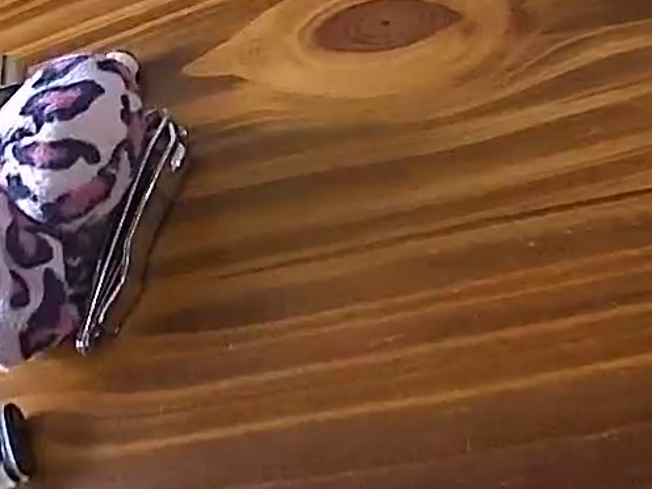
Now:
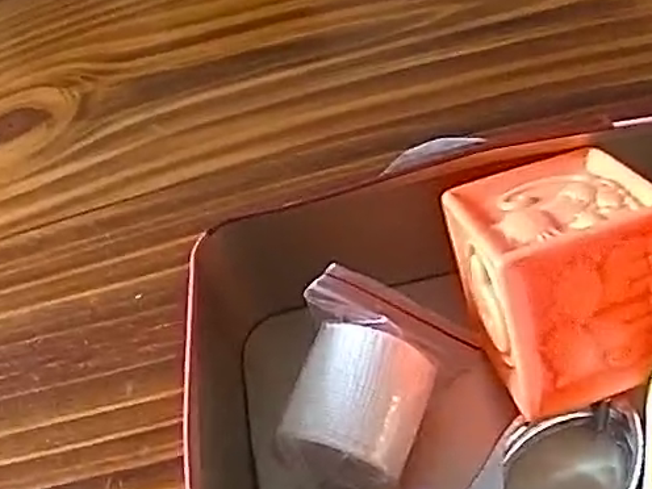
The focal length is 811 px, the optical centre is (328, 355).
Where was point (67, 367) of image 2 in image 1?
out of view
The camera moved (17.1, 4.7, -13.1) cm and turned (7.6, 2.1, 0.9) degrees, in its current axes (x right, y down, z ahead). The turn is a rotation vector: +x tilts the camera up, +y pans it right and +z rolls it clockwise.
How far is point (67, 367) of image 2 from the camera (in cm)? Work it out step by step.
Same point in image 1: out of view, so can't triangulate
Estimated depth ~ 29.4 cm
